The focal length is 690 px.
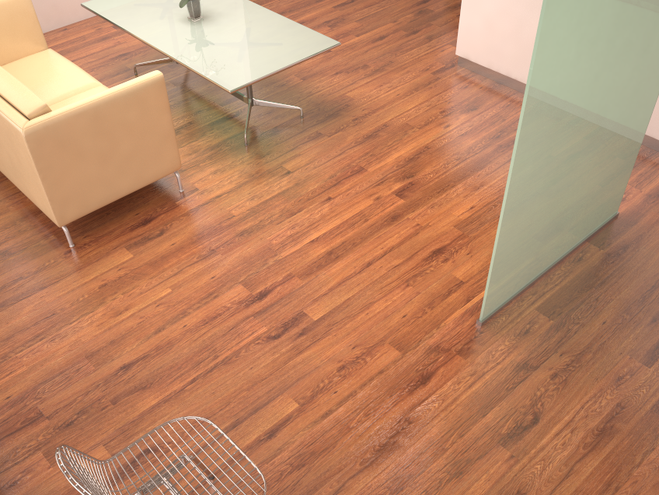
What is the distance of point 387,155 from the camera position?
15.6 ft

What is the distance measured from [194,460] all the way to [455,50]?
14.5 ft

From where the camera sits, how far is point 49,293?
3.79 m

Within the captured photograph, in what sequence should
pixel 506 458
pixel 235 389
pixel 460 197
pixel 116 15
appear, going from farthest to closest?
pixel 116 15 > pixel 460 197 > pixel 235 389 > pixel 506 458

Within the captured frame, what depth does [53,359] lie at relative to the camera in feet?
11.2

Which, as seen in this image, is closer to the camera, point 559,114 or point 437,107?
point 559,114

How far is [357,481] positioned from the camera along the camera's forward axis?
9.44 feet

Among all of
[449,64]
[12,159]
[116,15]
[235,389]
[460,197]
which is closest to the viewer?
[235,389]

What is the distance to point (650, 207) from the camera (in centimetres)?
427

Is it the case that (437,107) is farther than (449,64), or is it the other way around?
(449,64)

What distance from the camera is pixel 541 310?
3626 millimetres

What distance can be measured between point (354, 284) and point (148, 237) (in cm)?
130

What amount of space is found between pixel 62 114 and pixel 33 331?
1149mm

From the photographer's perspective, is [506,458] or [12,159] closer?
[506,458]

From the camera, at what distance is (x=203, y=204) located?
438 centimetres

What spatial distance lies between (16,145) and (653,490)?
356cm

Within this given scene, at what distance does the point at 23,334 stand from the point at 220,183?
5.20ft

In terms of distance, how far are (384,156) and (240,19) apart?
1470 millimetres

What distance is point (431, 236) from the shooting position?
13.5 ft

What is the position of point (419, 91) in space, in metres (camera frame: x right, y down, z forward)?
(0.69, -1.19, 5.41)

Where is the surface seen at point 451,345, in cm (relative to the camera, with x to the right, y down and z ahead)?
(62, 50, 345)

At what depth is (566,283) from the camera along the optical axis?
3.77 metres

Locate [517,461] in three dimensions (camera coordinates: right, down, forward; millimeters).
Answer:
(823, 934, 2936)
